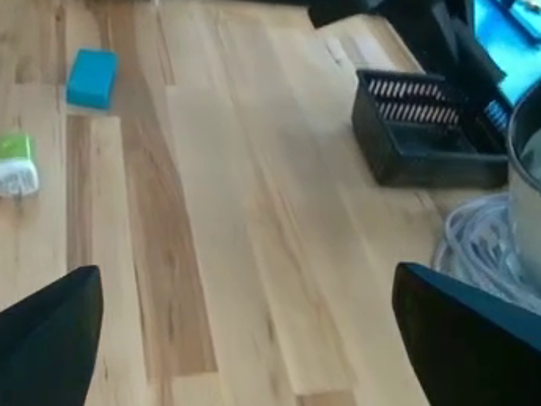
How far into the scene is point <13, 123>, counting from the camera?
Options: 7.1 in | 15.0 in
15.0 in
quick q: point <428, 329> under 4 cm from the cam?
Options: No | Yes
No
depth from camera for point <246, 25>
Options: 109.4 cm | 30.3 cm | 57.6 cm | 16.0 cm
57.6 cm
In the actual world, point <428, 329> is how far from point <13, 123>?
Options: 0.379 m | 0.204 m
0.379 m
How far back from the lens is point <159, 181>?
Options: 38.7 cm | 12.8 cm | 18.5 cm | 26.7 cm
38.7 cm
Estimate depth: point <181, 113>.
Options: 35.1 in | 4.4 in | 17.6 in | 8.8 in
17.6 in
